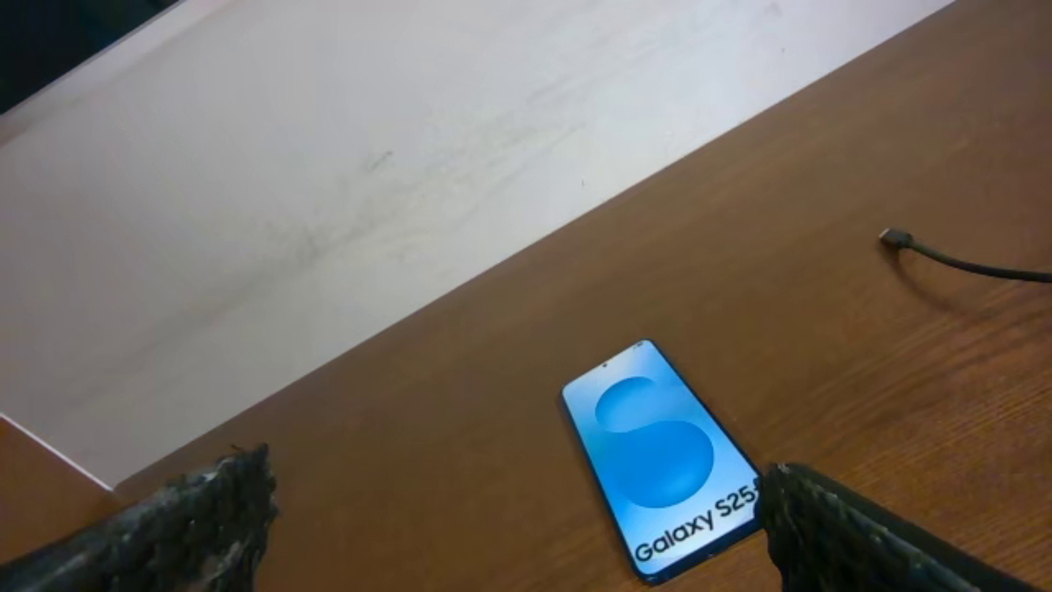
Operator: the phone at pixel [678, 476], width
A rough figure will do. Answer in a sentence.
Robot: The breadth of the phone at pixel [678, 476] is about 7 centimetres.
